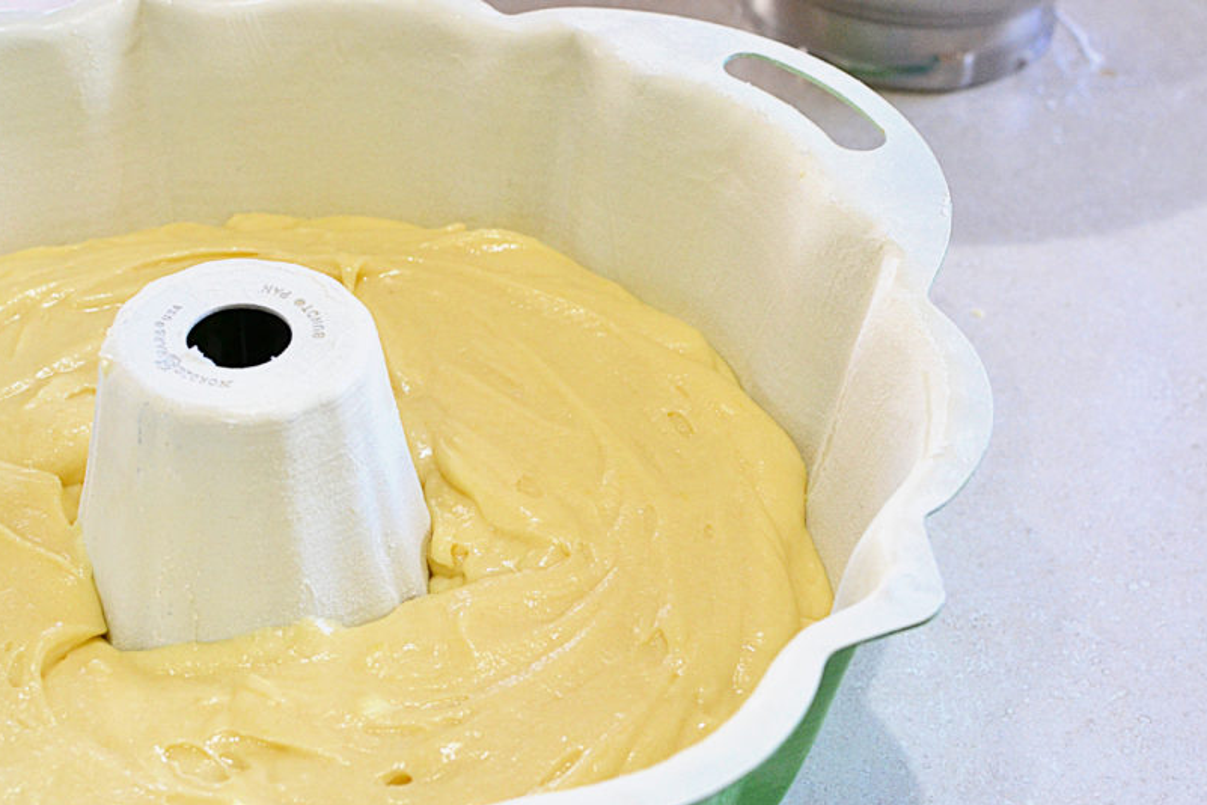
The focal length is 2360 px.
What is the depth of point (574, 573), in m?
0.475
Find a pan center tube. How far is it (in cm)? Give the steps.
Location: (249, 460)
Edge pixels: (243, 260), (252, 630)
Size in the image = √((252 − 243)² + (630 − 260)²) = 370 px
Real size ≈ 7.2 cm
Depth = focal length × real size ÷ size in the image = 2360 × 7.2 ÷ 370 = 45.9 cm
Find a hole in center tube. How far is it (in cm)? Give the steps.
Location: (241, 336)
Edge pixels: (186, 339), (291, 333)
Size in the image = √((291 − 186)² + (339 − 333)²) = 105 px
Real size ≈ 2.1 cm
Depth = focal length × real size ÷ size in the image = 2360 × 2.1 ÷ 105 = 47.2 cm
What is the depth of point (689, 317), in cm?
54.8
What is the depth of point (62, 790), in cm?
43.3
